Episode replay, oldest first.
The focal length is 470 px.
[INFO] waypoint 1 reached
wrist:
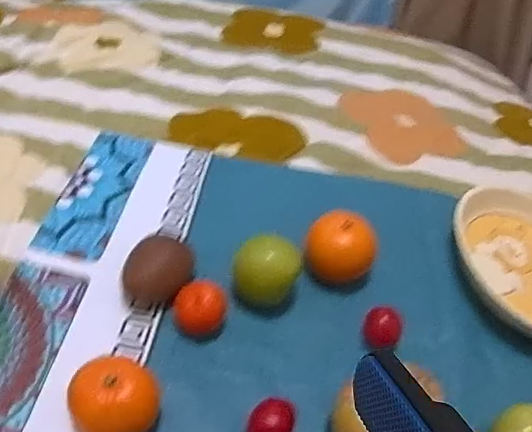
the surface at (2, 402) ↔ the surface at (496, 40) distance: 175.3 cm
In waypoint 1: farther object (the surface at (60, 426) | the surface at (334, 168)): the surface at (334, 168)
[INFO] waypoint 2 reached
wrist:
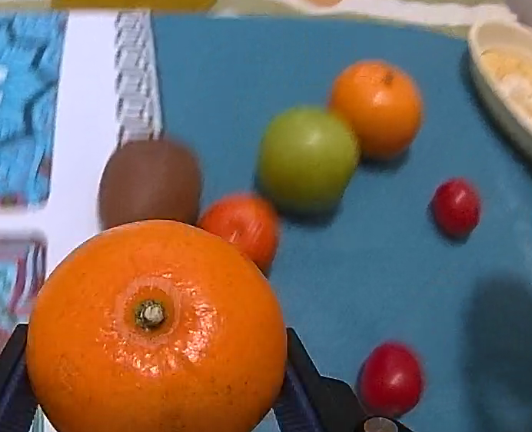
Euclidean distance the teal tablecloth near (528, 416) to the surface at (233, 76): 28.4 cm
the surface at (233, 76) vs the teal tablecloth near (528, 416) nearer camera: the teal tablecloth near (528, 416)
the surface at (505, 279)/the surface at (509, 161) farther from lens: the surface at (509, 161)
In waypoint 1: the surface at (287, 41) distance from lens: 117.5 cm
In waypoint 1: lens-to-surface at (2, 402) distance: 26.6 cm
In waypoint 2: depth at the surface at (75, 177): 23.8 cm
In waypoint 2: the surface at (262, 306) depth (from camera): 9.4 cm
